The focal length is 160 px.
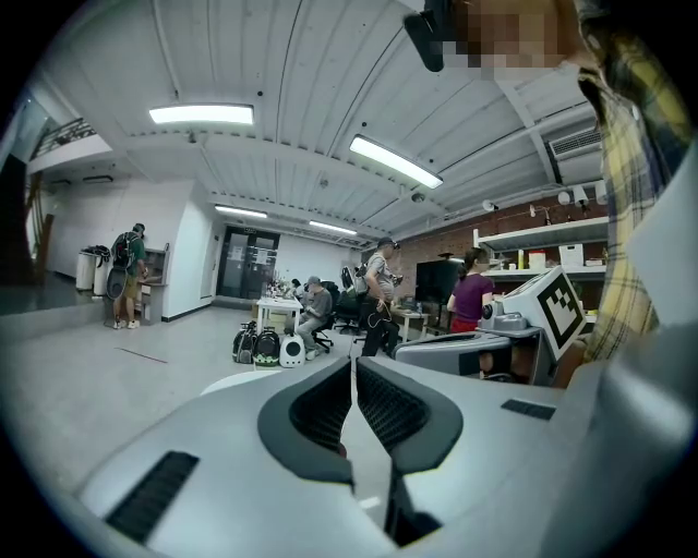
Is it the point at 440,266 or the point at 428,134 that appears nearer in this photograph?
the point at 428,134

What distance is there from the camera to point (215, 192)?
2.83 m

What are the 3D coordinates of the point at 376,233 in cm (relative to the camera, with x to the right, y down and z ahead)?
(75.4, -127.6, 458.7)

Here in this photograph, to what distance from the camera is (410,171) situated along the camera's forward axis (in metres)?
1.63

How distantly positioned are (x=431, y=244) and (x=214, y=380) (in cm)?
398.3

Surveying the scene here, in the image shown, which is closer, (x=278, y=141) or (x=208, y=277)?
(x=278, y=141)

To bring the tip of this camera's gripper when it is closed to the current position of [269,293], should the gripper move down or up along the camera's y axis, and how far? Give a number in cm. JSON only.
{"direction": "down", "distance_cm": 21.2}

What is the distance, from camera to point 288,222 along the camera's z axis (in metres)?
4.25

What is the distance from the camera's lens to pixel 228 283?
4344 millimetres

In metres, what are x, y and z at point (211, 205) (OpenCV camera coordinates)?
(-3.318, -1.741, 3.051)

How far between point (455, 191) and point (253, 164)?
3334 mm

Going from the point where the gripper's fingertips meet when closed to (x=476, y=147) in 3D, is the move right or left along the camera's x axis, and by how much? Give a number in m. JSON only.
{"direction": "right", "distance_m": 1.465}

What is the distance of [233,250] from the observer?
171.97 inches

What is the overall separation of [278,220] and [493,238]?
4.60 metres

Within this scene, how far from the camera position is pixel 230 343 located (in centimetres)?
204.5

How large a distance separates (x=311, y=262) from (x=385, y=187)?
10.422 feet

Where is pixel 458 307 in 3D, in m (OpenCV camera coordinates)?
(0.943, 0.259, 1.279)

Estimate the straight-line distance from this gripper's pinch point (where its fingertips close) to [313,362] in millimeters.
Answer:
2275

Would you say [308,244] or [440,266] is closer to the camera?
[440,266]

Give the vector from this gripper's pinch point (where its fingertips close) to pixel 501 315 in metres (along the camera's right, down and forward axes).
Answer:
(0.147, -0.015, 0.023)

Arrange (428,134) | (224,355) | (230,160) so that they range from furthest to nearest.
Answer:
1. (230,160)
2. (224,355)
3. (428,134)

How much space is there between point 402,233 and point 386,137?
2.76m

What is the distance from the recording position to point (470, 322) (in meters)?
1.17

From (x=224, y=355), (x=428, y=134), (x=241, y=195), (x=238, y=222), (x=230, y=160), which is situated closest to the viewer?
(x=428, y=134)

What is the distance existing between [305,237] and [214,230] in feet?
8.39

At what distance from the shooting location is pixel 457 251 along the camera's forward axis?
2595 mm

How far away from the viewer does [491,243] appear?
1.66 m
